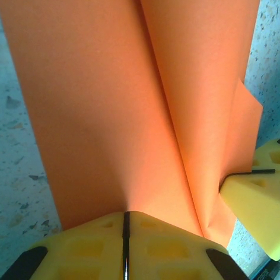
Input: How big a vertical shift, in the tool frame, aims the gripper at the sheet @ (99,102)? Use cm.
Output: In the eye-in-hand camera, the up/down gap between the gripper's aim and the sheet @ (99,102) is 5.2 centimeters up.
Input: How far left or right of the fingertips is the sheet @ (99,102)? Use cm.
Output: The off-center distance of the sheet @ (99,102) from the gripper centerline is 0.8 centimeters left.
